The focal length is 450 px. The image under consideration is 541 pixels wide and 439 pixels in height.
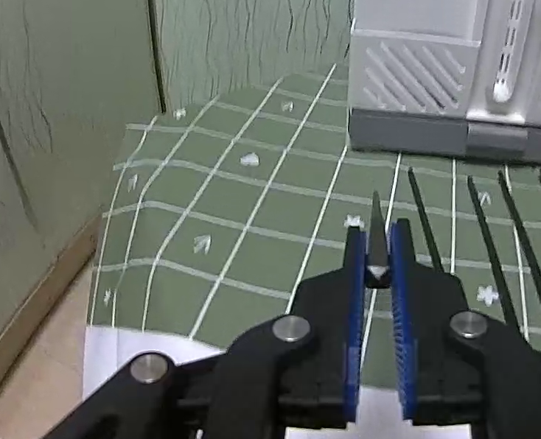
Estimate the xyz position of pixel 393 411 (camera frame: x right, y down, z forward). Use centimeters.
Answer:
(5.9, 10.5, 22.1)

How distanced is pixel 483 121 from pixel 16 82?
65.6 centimetres

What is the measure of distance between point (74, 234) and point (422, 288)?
864mm

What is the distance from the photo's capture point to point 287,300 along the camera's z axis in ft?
0.92

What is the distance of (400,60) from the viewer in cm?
33.0

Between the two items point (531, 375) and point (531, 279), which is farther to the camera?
point (531, 279)

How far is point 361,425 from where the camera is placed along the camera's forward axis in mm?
215

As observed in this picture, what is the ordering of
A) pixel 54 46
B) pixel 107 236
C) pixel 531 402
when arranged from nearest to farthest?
pixel 531 402 < pixel 107 236 < pixel 54 46

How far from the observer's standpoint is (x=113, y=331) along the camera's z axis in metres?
0.32

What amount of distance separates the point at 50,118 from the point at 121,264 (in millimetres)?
497

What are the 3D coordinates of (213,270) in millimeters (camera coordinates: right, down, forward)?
(-38, 34, 300)

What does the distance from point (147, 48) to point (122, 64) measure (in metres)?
0.09

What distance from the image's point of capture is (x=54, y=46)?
666mm

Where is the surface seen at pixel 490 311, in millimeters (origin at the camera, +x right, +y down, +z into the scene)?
(133, 62, 256)

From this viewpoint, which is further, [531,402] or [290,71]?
[290,71]

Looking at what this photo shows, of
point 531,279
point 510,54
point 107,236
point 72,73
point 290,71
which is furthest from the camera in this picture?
point 290,71

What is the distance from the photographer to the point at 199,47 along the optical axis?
900 mm

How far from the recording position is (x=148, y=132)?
0.43 metres

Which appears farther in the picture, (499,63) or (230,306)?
(499,63)

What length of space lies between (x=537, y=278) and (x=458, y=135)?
5.76 inches

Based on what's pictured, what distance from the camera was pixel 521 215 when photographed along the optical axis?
0.31m

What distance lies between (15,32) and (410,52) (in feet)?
1.92

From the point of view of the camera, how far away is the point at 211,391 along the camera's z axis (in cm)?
7.3
